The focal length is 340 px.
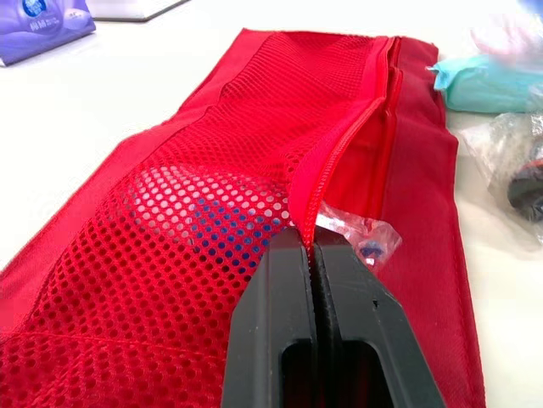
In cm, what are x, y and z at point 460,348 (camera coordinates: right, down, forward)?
(6.0, 4.6, 10.6)

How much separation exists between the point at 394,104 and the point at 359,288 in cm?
16.4

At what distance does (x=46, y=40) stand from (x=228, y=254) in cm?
46.1

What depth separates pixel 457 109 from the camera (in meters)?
0.22

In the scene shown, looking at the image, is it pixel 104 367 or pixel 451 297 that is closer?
pixel 104 367

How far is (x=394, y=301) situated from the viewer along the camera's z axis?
0.06 metres

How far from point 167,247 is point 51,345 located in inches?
1.74

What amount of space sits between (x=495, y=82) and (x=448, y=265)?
0.430 ft

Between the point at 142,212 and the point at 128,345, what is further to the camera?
the point at 142,212

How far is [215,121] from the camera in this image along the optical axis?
19.8cm

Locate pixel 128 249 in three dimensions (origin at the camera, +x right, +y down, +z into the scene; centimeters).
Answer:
(-5.1, 1.6, 11.8)

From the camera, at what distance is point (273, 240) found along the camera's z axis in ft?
0.27

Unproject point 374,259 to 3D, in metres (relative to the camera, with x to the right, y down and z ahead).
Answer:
(0.038, 0.021, 0.124)

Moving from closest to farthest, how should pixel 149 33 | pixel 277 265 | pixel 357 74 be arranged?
pixel 277 265 → pixel 357 74 → pixel 149 33

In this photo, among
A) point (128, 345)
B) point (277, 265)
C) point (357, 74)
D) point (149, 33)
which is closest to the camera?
point (277, 265)

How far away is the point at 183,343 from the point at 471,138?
180mm

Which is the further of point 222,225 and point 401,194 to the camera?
point 401,194

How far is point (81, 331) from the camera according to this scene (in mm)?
101

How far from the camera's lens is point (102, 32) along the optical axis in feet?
1.45

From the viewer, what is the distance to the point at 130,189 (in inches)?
5.37

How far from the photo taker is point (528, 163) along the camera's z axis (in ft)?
0.48

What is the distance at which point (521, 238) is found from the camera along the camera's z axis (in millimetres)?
140

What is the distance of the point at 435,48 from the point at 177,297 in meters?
0.28
